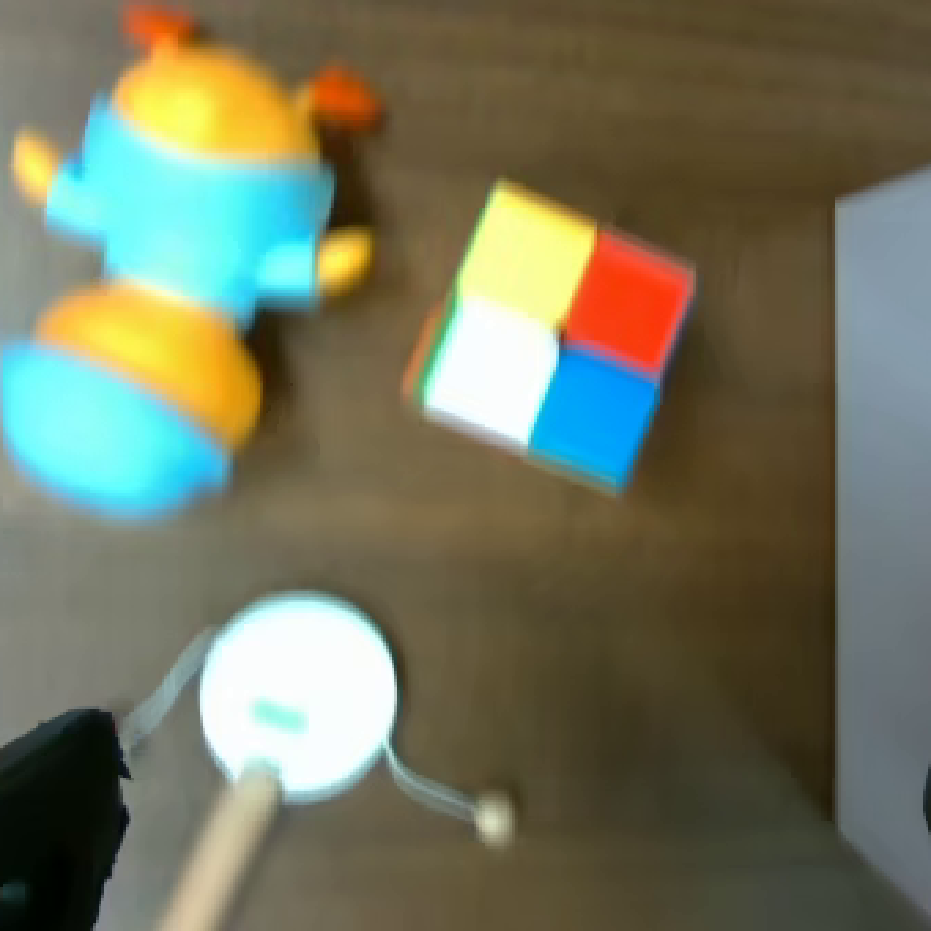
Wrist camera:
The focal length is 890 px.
To line the gripper up with the cube seen at (557, 335) in its own frame, it must move 0.7 cm up.
The wooden stick seen at (223, 852) lies roughly 16.6 cm from the fingertips.
Only counting the approach direction, the cube seen at (557, 335) is forward of the fingertip plane by 11.4 cm.
